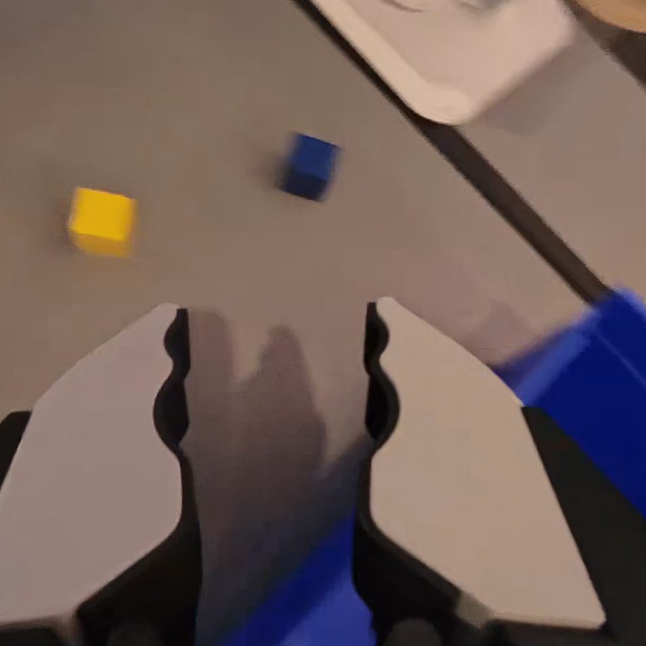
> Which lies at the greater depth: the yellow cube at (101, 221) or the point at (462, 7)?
the point at (462, 7)
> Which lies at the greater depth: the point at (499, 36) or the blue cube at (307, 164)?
the point at (499, 36)
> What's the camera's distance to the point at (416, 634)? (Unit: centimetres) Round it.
6 centimetres
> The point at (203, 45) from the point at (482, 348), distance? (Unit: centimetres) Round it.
26 centimetres
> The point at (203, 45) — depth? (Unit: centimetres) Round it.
35 centimetres
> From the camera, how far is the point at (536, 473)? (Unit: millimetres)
83 millimetres
